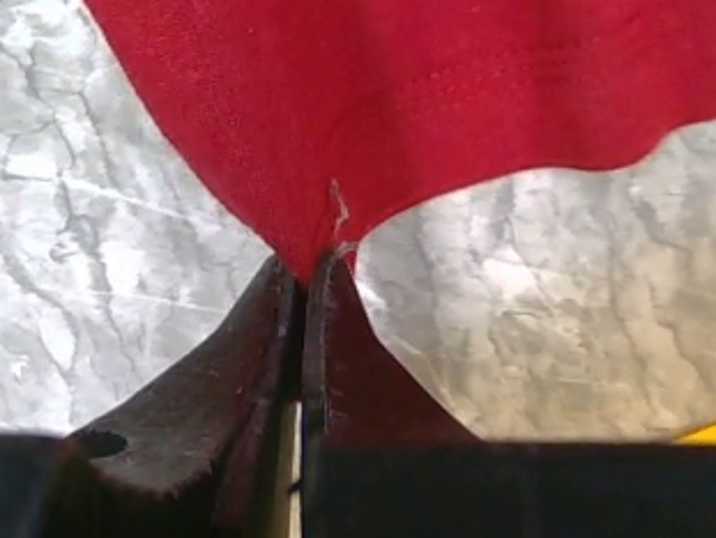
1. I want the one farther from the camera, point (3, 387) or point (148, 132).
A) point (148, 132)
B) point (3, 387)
B
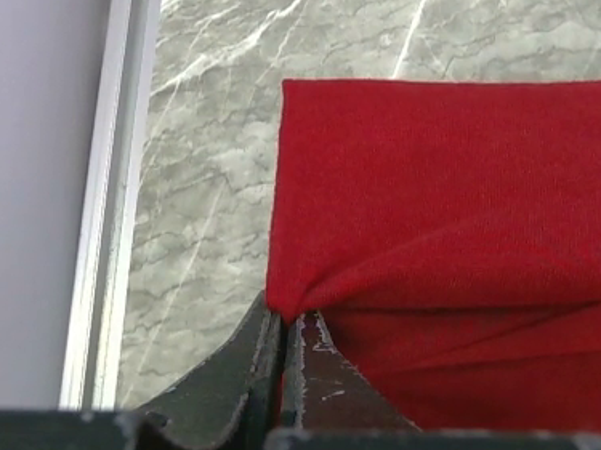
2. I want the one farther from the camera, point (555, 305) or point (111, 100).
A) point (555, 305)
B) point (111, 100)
B
